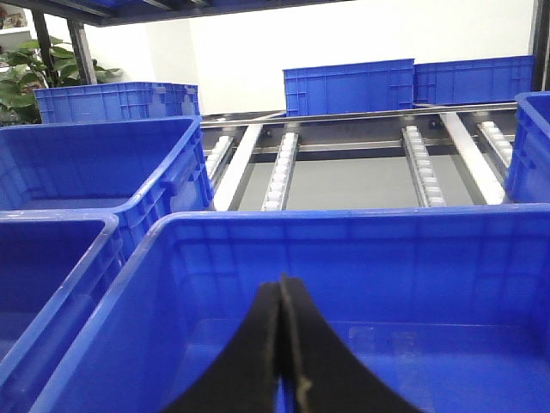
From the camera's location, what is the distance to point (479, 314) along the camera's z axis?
0.480 meters

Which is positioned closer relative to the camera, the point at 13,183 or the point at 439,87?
the point at 13,183

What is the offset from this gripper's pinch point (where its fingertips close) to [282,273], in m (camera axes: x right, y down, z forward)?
(0.004, 0.056, 0.370)

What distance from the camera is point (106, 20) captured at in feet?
6.297

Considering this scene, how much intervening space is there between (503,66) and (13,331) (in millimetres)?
1641

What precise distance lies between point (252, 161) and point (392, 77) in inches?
24.39

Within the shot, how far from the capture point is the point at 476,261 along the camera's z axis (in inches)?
17.49

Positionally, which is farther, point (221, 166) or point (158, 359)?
point (221, 166)

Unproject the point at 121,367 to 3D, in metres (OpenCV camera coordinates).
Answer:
(-0.137, 0.149, 0.371)

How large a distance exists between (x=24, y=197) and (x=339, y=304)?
70.7 centimetres

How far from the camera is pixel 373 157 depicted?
1.052m

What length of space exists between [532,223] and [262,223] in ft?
0.878

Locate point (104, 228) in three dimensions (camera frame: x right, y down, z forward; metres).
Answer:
(-0.191, 0.034, 0.465)

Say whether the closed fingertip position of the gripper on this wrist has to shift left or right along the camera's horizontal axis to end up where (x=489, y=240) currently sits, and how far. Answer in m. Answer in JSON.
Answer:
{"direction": "right", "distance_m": 0.213}

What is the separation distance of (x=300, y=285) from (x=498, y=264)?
15.90 inches

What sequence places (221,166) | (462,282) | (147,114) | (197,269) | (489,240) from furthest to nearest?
(147,114) > (221,166) > (197,269) > (462,282) > (489,240)

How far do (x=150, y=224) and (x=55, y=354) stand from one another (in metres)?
0.211

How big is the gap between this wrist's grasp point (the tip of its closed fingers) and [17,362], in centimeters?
30.5

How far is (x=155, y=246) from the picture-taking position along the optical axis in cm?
44.4

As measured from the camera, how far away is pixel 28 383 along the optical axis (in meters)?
0.335

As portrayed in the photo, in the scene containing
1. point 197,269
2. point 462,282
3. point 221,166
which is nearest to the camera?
point 462,282

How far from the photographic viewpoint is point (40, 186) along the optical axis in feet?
2.857

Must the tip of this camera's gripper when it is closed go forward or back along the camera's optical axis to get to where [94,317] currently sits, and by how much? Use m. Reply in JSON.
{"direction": "forward", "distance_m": 0.237}

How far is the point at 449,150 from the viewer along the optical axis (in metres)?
0.981

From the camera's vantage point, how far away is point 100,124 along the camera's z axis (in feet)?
2.549

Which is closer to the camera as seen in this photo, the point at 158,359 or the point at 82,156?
the point at 158,359

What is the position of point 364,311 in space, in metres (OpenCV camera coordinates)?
(0.103, 0.136, 0.501)
